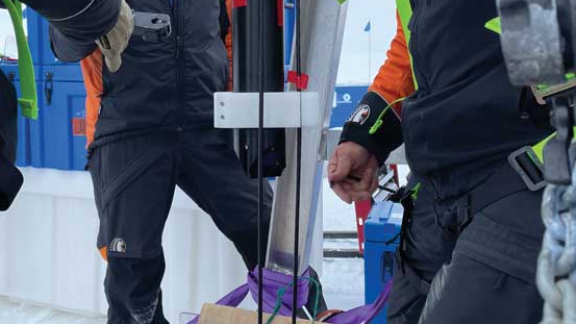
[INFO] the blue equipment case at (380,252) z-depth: 3702 millimetres
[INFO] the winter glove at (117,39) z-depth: 2540 millimetres
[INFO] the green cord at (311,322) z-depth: 2601 millimetres
